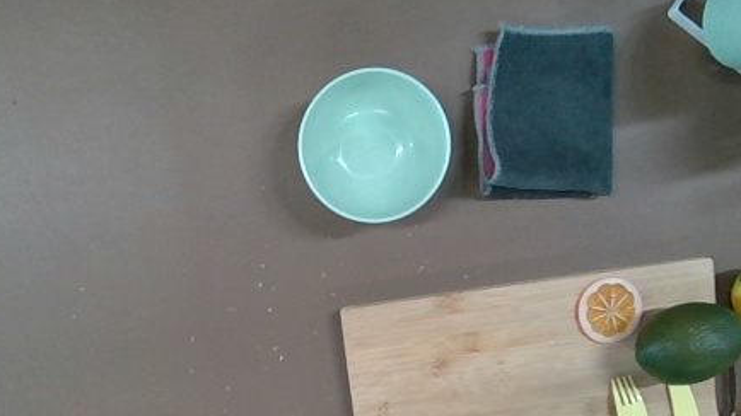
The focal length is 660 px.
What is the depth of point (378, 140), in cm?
55.3
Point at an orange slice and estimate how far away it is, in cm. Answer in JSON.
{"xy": [610, 306], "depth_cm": 57.4}
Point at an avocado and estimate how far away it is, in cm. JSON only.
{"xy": [694, 340], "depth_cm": 52.8}
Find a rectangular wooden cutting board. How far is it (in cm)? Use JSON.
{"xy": [482, 403], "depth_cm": 58.9}
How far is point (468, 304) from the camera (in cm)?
57.8
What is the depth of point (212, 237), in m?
0.580
